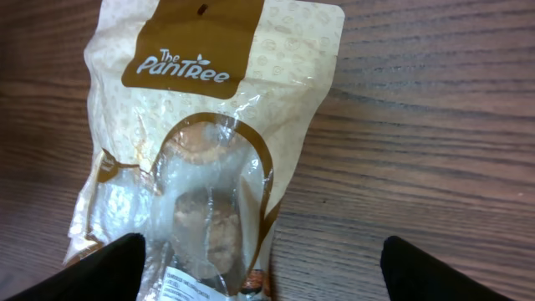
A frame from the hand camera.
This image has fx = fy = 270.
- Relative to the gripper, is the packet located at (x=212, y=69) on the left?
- Yes
